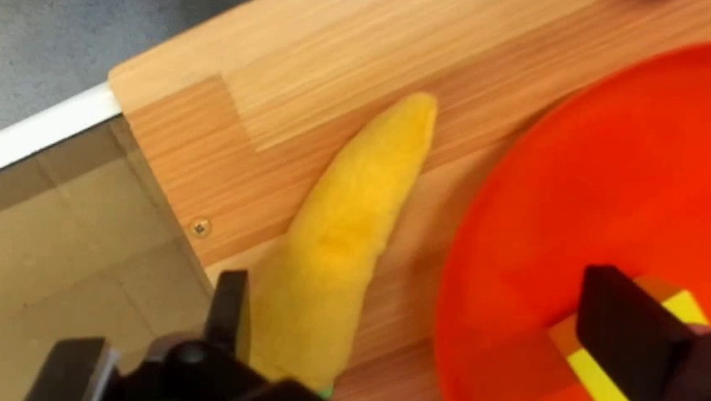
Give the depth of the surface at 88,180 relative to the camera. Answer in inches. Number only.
12.0
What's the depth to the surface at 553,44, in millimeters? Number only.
222
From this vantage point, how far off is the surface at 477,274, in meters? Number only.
0.237
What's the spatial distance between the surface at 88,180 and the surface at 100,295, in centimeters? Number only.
6.5
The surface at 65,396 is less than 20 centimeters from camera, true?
Yes.
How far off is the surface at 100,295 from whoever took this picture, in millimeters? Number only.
324
